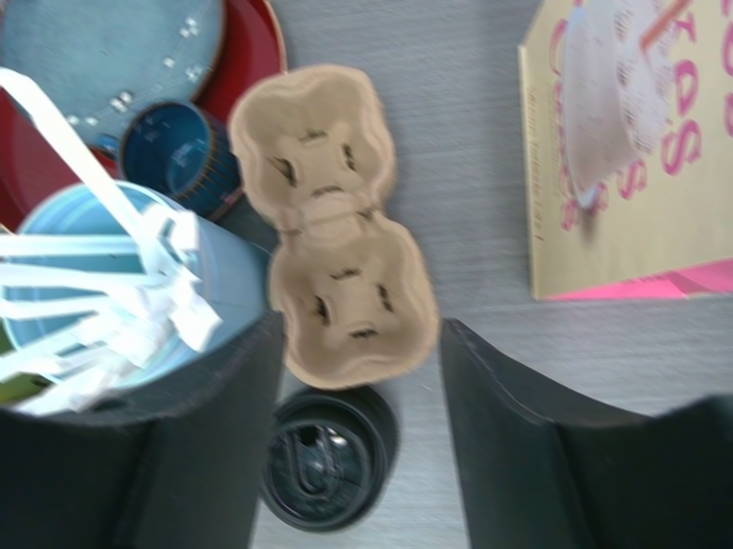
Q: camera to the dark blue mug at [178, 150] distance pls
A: 0.370 m
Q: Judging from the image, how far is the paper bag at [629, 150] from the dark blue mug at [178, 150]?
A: 0.327 m
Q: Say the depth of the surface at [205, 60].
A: 0.372 m
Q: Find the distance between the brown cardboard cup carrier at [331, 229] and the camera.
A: 0.288 m
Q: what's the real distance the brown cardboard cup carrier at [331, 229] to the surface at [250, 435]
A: 0.194 m
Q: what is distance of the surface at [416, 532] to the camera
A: 0.326 m
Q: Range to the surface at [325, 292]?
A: 0.325 m
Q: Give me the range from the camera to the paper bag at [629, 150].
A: 0.211 m
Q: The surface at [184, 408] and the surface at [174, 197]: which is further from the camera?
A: the surface at [174, 197]
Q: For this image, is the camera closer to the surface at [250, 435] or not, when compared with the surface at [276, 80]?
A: yep
